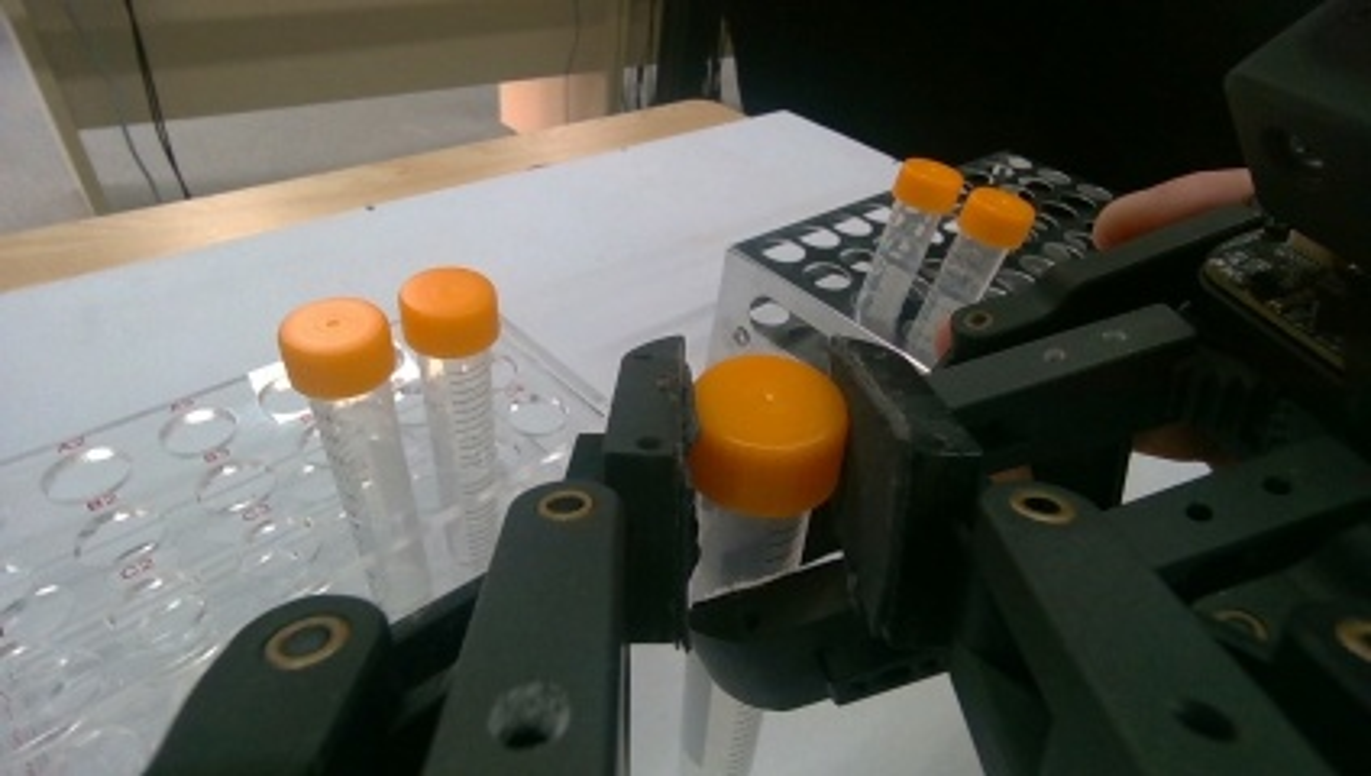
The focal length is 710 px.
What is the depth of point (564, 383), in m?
0.21
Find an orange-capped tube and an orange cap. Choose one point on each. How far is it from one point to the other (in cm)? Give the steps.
Orange-capped tube: at (334, 341), depth ~ 13.6 cm
Orange cap: at (451, 312), depth ~ 14.9 cm
Difference in the image plane ~ 2.0 cm
Depth difference = 14.9 - 13.6 = 1.3 cm
Total distance = sqrt(difference in the image plane**2 + depth difference**2) = sqrt(2.0**2 + 1.3**2) = 2.4 cm
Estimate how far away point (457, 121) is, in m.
2.27
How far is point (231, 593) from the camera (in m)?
0.15
